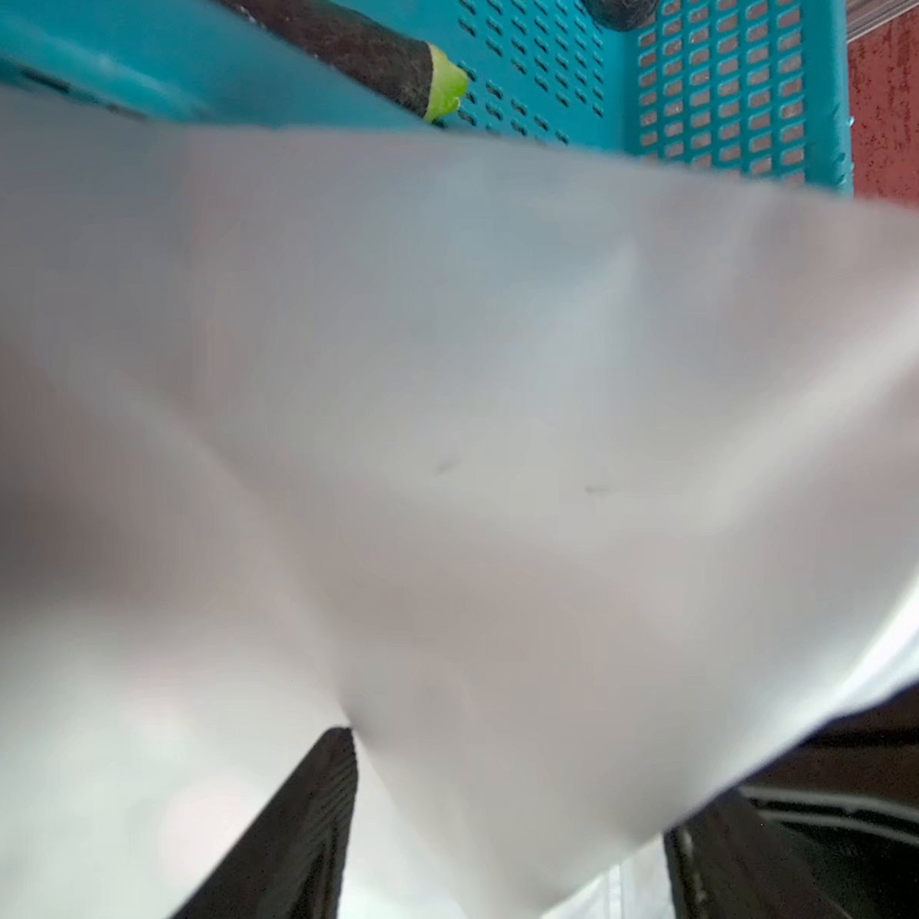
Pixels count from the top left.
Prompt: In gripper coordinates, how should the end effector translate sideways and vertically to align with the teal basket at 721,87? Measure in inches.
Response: 4.4 in to the right and 5.0 in up.

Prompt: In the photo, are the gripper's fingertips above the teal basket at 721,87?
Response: No.

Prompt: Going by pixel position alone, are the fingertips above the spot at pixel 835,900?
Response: Yes.

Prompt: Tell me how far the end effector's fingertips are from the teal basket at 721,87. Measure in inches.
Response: 11.9 in.

